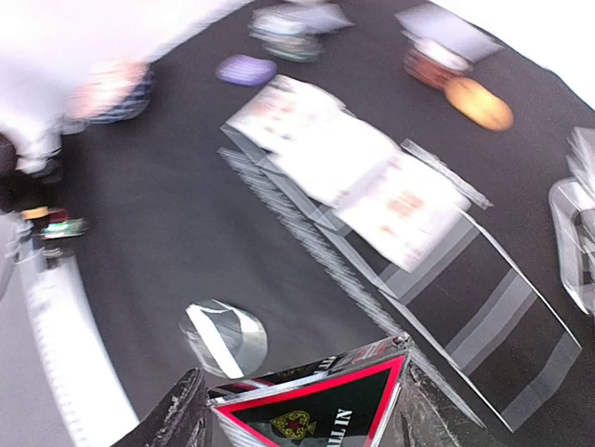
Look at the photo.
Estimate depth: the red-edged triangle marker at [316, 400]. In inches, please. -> I'd estimate 3.4 inches.
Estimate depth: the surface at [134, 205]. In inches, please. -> I'd estimate 12.7 inches.
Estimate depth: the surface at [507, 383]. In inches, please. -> I'd estimate 7.4 inches.
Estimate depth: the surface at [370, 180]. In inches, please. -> I'd estimate 10.8 inches.
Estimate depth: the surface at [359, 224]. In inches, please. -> I'd estimate 10.3 inches.
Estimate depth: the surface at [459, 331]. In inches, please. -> I'd estimate 8.3 inches.
